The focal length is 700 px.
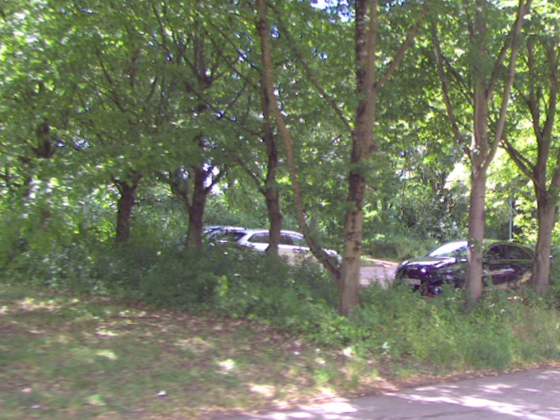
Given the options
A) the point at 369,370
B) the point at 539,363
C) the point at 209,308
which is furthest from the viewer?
the point at 209,308

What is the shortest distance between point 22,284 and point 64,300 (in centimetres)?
253

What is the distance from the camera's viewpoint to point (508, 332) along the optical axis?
31.6ft

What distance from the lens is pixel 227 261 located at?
1382cm

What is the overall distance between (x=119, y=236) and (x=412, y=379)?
43.1 feet

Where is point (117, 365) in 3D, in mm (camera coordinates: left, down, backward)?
(1593, 1473, -6907)

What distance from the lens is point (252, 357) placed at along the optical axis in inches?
307

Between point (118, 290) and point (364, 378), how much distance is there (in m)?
6.11

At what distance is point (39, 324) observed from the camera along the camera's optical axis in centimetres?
873

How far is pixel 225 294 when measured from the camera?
9965 mm

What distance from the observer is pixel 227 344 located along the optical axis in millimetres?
8247

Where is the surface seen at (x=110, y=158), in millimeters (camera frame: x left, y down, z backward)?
(2564, -740, -10962)

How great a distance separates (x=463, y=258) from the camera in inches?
446

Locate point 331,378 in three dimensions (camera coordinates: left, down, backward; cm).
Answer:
(-54, 170, -722)

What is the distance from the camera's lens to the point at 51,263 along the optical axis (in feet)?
44.1

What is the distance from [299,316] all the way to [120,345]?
2381mm

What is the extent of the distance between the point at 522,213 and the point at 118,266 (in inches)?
563

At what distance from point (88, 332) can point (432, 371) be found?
409cm

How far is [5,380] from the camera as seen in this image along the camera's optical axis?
6045mm

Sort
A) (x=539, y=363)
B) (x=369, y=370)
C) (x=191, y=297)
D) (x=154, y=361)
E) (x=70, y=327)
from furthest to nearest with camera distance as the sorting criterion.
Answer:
(x=191, y=297) → (x=539, y=363) → (x=70, y=327) → (x=369, y=370) → (x=154, y=361)

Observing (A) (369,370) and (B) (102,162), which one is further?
(B) (102,162)

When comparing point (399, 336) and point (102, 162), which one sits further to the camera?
point (102, 162)

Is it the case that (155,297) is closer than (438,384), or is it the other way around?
(438,384)
